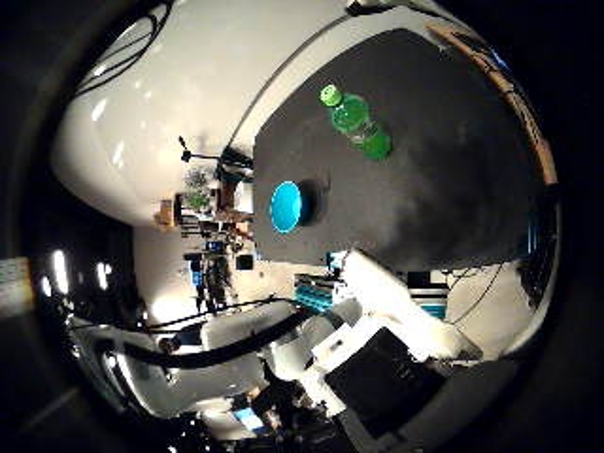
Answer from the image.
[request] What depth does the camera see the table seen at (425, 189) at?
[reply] 9.4 in
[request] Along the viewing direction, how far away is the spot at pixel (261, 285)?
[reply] 108.5 in
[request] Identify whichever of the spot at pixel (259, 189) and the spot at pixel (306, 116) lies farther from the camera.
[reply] The spot at pixel (259, 189)
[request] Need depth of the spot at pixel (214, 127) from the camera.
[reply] 31.5 in
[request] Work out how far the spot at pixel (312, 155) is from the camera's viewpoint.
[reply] 19.8 in
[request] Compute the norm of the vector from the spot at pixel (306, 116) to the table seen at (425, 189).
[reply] 21.6 in
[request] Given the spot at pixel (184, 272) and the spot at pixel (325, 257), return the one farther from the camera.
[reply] The spot at pixel (184, 272)
